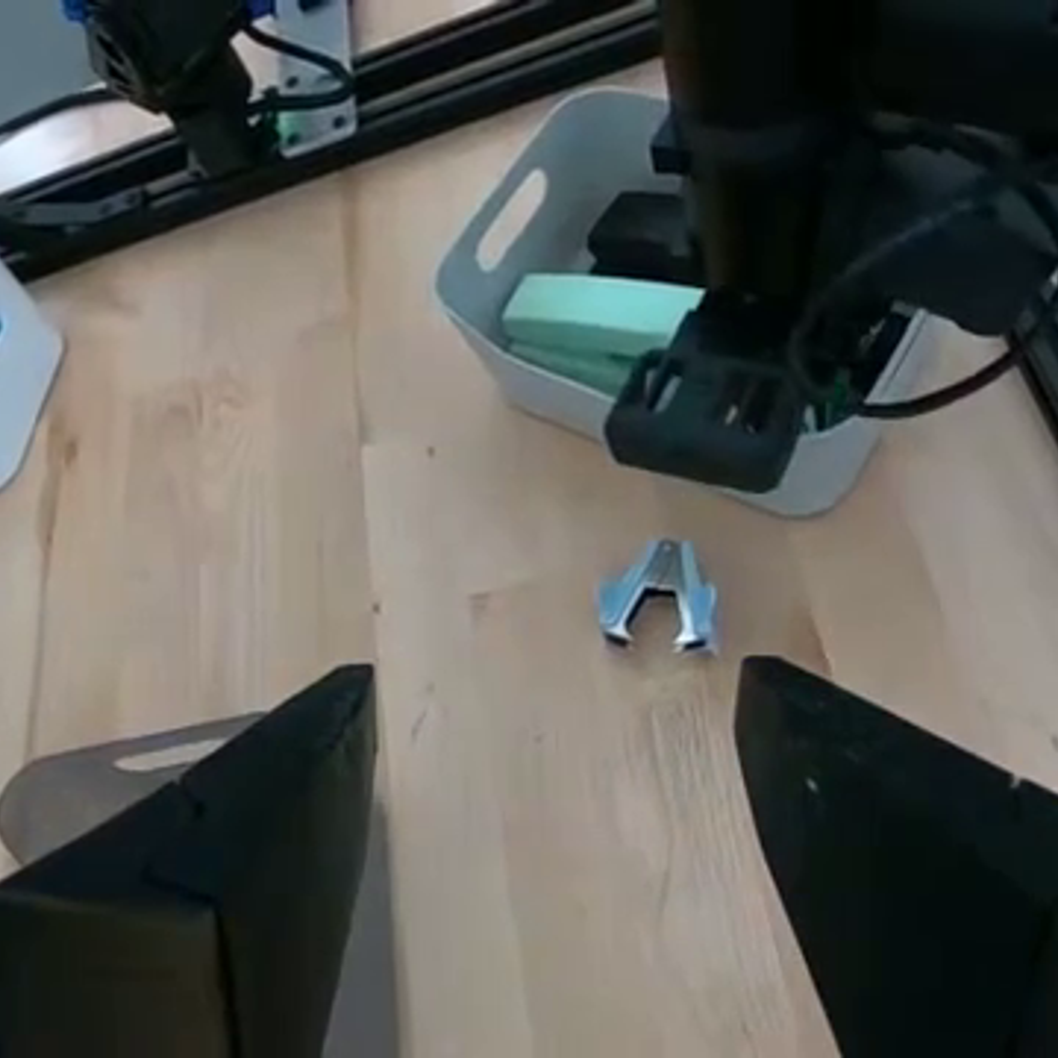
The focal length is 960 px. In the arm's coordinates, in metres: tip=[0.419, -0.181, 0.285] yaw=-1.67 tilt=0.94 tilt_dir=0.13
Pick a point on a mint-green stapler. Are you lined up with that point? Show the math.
Mint-green stapler: at (586, 310)
Going straight down, the gripper lands at: (720, 975)
Error right in the image ~ -0.020 m
Error up in the image ~ 0.268 m
Image right, in the arm's axes = (cos(yaw), sin(yaw)) = (cos(-1.67), sin(-1.67)) = (-0.099, -0.995)
Image up, in the arm's axes = (-sin(yaw), cos(yaw)) = (0.995, -0.099)
Move = error right * image right + error up * image up = -0.020 * (-0.099, -0.995) + 0.268 * (0.995, -0.099) = (0.269, -0.007) m
New position = tip + move = (0.419, -0.181) + (0.269, -0.007) = (0.688, -0.188) m
Distance to move = sqrt(0.269**2 + (-0.007)**2) = 0.269 m
Lined up (within 0.02 m)? 0.269 >= 0.02, so no
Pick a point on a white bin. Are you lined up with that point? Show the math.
White bin: at (495, 213)
Going straight down, the gripper lands at: (720, 975)
Error right in the image ~ -0.053 m
Error up in the image ~ 0.310 m
Image right, in the arm's axes = (cos(yaw), sin(yaw)) = (cos(-1.67), sin(-1.67)) = (-0.099, -0.995)
Image up, in the arm's axes = (-sin(yaw), cos(yaw)) = (0.995, -0.099)
Move = error right * image right + error up * image up = -0.053 * (-0.099, -0.995) + 0.310 * (0.995, -0.099) = (0.314, 0.022) m
New position = tip + move = (0.419, -0.181) + (0.314, 0.022) = (0.733, -0.159) m
Distance to move = sqrt(0.314**2 + 0.022**2) = 0.315 m
Lined up (within 0.02 m)? 0.315 >= 0.02, so no
